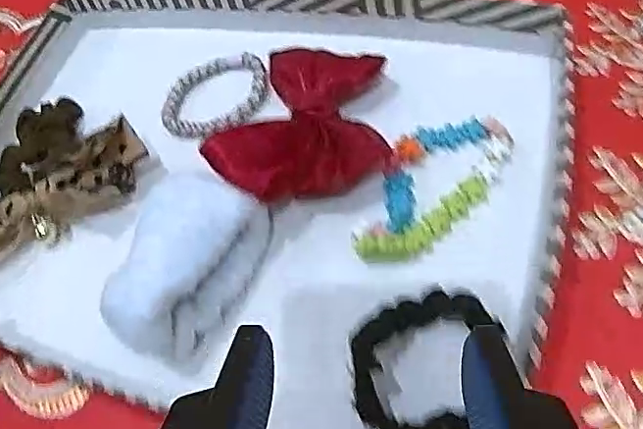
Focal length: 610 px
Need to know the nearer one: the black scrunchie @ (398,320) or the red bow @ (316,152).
black scrunchie
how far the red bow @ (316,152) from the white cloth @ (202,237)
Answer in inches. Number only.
2.6
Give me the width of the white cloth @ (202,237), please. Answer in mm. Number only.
53
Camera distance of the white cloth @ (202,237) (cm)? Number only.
24.3
